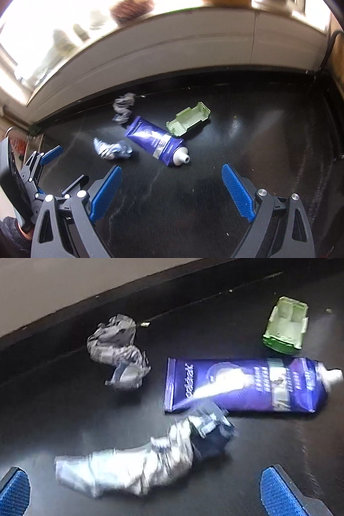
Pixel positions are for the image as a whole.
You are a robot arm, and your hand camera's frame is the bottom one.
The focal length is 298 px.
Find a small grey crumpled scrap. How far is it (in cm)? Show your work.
Pixel: (117, 351)
Edges: (95, 362), (138, 347)
Span in pixels = sqrt((138 - 95)**2 + (362 - 347)**2) = 46 px
Actual span ~ 3.8 cm
Distance from the camera = focal length * actual span / span in pixels = 298 * 3.8 / 46 = 24.6 cm
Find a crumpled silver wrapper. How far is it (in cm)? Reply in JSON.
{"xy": [141, 467], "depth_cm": 19.0}
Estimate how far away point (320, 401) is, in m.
0.207
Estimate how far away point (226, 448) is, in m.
0.207
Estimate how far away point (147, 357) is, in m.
0.267
